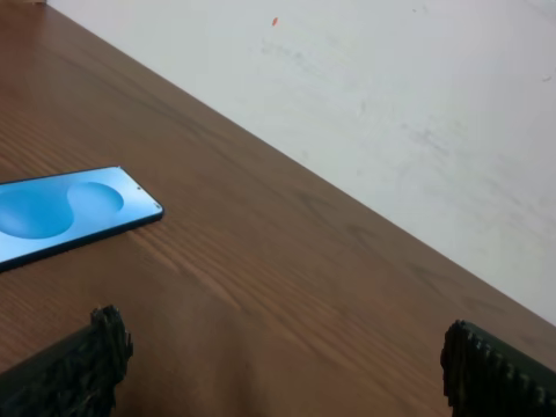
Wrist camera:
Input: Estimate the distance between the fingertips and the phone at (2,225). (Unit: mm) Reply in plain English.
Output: The straight-line distance between the gripper tips and the phone at (2,225) is 259 millimetres.
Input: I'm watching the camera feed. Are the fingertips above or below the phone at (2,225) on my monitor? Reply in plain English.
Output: In the 2D image, the fingertips are below the phone at (2,225).
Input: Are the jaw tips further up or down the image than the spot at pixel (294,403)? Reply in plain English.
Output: The jaw tips are further up in the image.
